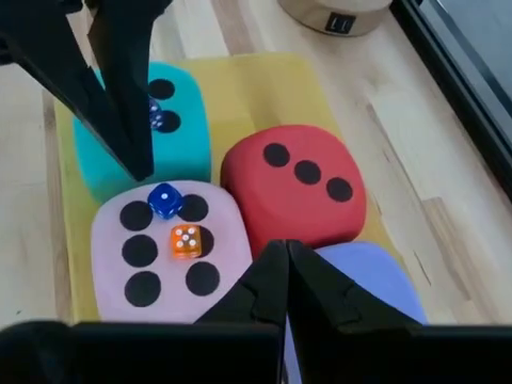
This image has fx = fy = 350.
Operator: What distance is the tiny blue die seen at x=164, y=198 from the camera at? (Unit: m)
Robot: 0.178 metres
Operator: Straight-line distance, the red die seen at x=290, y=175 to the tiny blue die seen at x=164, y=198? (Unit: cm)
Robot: 7.6 centimetres
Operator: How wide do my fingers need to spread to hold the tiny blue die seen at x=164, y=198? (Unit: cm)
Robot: 1.7 centimetres
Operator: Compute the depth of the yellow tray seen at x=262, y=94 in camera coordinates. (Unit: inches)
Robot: 13.5 inches
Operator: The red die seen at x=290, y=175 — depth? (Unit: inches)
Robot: 8.3 inches
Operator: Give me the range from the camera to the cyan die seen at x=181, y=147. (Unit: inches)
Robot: 8.1 inches
